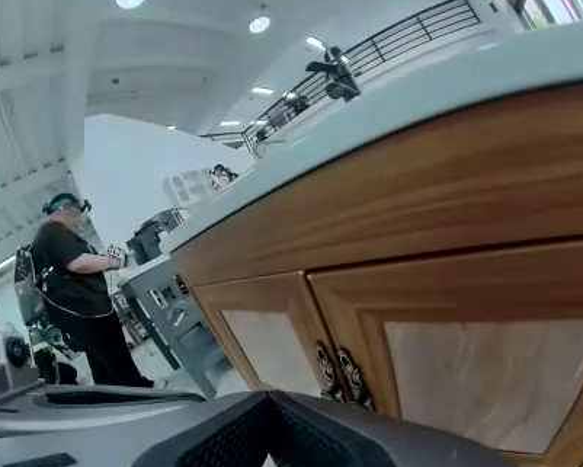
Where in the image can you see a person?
(83, 293)

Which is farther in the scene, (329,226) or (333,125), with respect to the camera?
(329,226)

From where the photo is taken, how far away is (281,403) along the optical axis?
80 millimetres

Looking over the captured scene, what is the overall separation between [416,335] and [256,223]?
16.2 centimetres

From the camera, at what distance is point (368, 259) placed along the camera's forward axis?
0.484 ft

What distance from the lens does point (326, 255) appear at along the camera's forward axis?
16.7 centimetres

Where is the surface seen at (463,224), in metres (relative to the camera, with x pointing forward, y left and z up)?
(0.106, -0.092, 0.009)

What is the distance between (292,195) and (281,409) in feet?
0.452

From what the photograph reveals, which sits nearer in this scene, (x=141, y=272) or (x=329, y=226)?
(x=329, y=226)

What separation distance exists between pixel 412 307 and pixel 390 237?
5.3cm

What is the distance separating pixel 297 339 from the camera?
23.0cm

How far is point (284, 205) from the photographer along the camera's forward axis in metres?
0.174

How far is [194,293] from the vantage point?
37.3 centimetres

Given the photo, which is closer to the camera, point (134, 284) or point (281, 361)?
point (281, 361)

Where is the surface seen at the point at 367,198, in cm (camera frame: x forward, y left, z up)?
(13.5, -4.6, 2.2)

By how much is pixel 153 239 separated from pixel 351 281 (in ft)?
9.619

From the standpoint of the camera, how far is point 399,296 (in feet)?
0.465

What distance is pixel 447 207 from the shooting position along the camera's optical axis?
0.357ft
